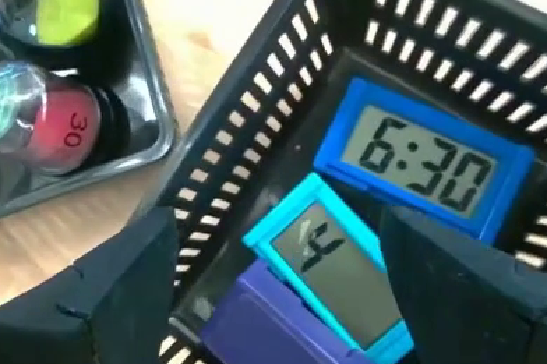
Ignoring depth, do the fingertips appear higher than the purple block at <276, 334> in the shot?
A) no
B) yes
B
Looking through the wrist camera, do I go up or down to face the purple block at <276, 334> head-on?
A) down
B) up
A
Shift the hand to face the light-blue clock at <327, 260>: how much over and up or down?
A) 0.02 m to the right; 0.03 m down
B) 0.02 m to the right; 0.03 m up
A
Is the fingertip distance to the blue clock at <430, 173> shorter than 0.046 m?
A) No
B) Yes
A
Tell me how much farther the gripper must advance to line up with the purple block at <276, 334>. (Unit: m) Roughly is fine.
0.01 m.
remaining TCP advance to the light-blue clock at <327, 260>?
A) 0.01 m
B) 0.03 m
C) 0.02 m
B
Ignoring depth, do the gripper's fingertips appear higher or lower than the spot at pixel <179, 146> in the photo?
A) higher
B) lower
B
